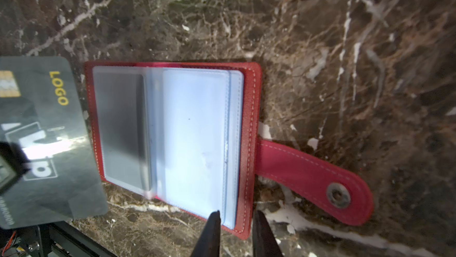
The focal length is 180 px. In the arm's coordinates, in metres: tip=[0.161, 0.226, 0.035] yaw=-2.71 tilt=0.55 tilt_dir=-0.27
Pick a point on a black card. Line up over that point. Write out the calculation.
Black card: at (40, 147)
Where the gripper would land: (245, 203)
Offset right in the image ≈ -0.092 m
Offset up in the image ≈ 0.037 m
Image right, in the arm's axes = (cos(yaw), sin(yaw)) = (cos(-2.71), sin(-2.71)) = (-0.908, -0.418)
Image up, in the arm's axes = (-sin(yaw), cos(yaw)) = (0.418, -0.908)
Move = offset right · image right + offset up · image up = -0.092 · (-0.908, -0.418) + 0.037 · (0.418, -0.908) = (0.099, 0.005) m
Target = tip + move = (0.161, 0.226) + (0.099, 0.005) = (0.260, 0.231) m
Distance to move = √(0.099² + 0.005²) = 0.099 m
Already lined up (within 0.02 m)? 0.099 ≥ 0.02, so no
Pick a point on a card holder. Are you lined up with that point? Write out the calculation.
Card holder: at (251, 110)
Where the gripper would land: (245, 203)
Offset right in the image ≈ 0.004 m
Offset up in the image ≈ 0.054 m
Image right, in the arm's axes = (cos(yaw), sin(yaw)) = (cos(-2.71), sin(-2.71)) = (-0.908, -0.418)
Image up, in the arm's axes = (-sin(yaw), cos(yaw)) = (0.418, -0.908)
Move = offset right · image right + offset up · image up = 0.004 · (-0.908, -0.418) + 0.054 · (0.418, -0.908) = (0.019, -0.051) m
Target = tip + move = (0.161, 0.226) + (0.019, -0.051) = (0.180, 0.175) m
Distance to move = √(0.019² + (-0.051)²) = 0.054 m
Lined up (within 0.02 m)? 0.054 ≥ 0.02, so no
